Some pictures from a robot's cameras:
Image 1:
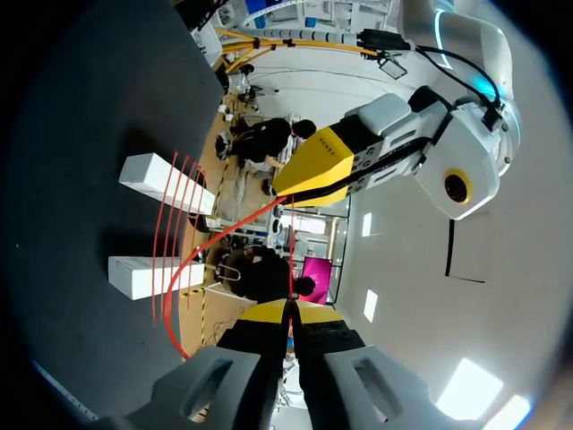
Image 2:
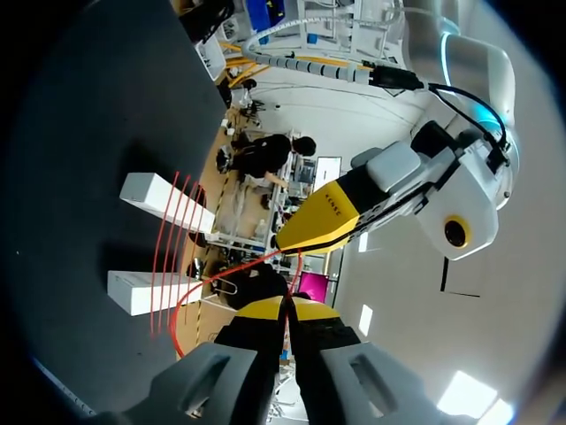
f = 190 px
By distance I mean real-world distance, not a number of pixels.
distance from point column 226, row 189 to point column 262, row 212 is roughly 1.89 m
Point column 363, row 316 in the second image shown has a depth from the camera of 3.31 m.
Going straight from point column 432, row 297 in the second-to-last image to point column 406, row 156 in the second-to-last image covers 2.24 m.
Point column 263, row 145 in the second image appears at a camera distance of 1.77 m.
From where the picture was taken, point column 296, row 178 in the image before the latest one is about 0.10 m away.
